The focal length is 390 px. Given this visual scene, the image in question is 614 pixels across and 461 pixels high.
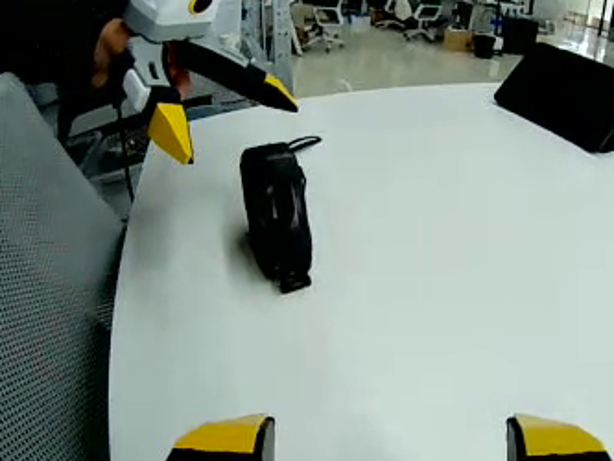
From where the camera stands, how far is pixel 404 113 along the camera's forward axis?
565 millimetres

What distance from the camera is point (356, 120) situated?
0.547 metres

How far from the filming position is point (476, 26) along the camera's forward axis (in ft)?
12.901

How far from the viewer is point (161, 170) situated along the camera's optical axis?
471 millimetres

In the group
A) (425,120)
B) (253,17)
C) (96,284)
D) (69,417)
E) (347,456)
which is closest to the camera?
(347,456)

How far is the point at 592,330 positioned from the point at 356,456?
191 mm

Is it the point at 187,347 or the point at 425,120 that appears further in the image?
the point at 425,120

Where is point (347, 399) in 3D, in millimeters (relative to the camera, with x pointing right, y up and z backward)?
(21, -98, -213)

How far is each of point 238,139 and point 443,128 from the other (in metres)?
0.286

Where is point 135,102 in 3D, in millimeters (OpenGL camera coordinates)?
(-132, 94, -263)

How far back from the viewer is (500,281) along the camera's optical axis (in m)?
0.274

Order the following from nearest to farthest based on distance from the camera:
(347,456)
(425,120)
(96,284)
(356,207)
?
(347,456)
(96,284)
(356,207)
(425,120)

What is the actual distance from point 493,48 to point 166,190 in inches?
177.19

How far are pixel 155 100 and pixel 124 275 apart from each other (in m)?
0.151

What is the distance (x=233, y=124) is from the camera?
1.874 ft

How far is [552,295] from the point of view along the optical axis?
0.255 m

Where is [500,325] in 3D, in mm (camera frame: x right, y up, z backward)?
(132, -66, -241)

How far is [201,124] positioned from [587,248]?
1.791 feet

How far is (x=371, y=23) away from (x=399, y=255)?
16.638 ft

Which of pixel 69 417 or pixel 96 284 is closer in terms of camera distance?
pixel 69 417

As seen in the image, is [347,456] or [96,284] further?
[96,284]

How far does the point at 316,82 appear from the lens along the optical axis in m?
3.083

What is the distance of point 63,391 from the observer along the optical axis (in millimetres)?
214
